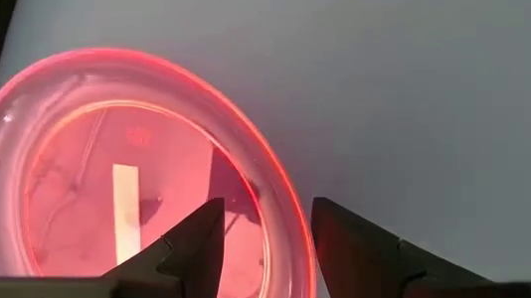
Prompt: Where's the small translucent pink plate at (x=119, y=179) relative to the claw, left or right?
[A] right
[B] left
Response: B

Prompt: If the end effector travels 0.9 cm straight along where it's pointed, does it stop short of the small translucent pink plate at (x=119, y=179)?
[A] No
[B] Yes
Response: B

